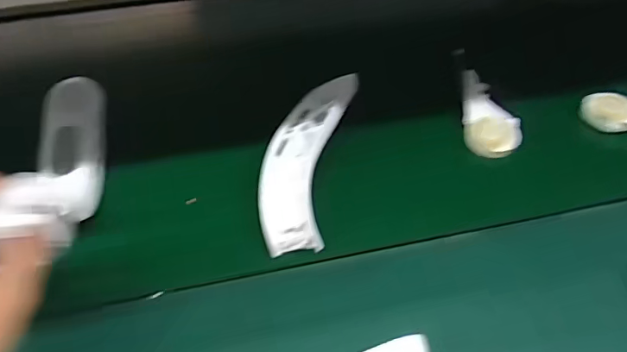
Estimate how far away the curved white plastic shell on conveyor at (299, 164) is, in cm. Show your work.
Edges: (319, 85), (283, 254)
Physical size ≈ 15.3 cm
Size in the image = √((319 - 283)² + (254 - 85)²) = 173 px
Focal length ≈ 480 px
Distance = focal length · physical size / size in the image = 480 · 15.3 / 173 = 42.5 cm
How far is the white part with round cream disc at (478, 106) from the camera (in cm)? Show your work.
Edges: (462, 49), (476, 154)
Physical size ≈ 10.4 cm
Size in the image = √((476 - 462)² + (154 - 49)²) = 106 px
Distance = focal length · physical size / size in the image = 480 · 10.4 / 106 = 47.1 cm
